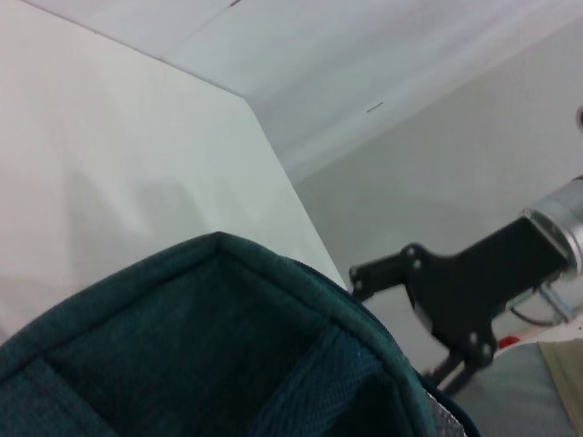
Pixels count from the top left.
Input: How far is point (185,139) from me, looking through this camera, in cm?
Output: 62.8 centimeters
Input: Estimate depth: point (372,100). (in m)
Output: 1.235 meters
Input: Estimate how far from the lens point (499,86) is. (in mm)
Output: 1531 millimeters
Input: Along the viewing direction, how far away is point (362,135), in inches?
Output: 59.5 inches
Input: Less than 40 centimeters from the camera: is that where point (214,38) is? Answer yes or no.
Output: no
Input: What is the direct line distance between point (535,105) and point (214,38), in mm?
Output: 1109 millimeters
